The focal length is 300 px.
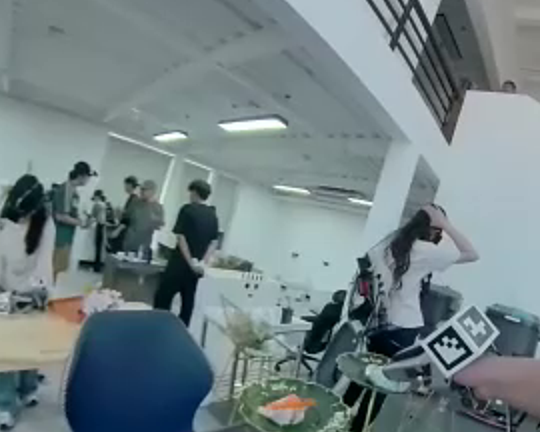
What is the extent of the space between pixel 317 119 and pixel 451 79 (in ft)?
6.02

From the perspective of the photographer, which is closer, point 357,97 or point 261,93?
point 357,97

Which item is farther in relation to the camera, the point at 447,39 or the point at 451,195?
the point at 447,39

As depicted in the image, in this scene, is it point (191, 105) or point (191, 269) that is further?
point (191, 105)

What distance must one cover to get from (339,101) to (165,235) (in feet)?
15.96

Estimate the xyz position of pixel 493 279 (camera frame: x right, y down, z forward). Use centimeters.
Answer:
(231.5, 57.0, 257.0)

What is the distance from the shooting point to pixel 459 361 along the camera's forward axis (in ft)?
1.02

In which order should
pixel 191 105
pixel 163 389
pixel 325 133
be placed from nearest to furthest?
pixel 163 389
pixel 325 133
pixel 191 105

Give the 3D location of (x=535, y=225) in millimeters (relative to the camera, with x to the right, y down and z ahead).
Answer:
(2702, -83, 2408)

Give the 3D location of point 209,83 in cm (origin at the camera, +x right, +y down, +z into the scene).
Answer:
(-77.7, -157.0, 388.7)

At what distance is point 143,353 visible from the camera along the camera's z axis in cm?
85.3

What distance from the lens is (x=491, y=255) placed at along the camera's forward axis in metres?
2.67

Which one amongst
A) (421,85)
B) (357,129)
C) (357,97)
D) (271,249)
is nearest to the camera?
(357,97)

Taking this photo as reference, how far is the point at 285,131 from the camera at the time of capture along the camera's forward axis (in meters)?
4.65

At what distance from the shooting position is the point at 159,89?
4.05 metres

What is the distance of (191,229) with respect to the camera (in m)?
3.41

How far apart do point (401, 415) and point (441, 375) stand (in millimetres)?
2228

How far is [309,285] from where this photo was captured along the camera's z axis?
6614 mm

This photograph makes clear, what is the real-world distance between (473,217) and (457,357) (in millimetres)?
3330

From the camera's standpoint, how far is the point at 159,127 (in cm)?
628.9

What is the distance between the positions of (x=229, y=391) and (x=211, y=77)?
3255 millimetres

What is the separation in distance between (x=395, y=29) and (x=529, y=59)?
14.256 ft

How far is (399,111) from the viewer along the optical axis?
2605 mm
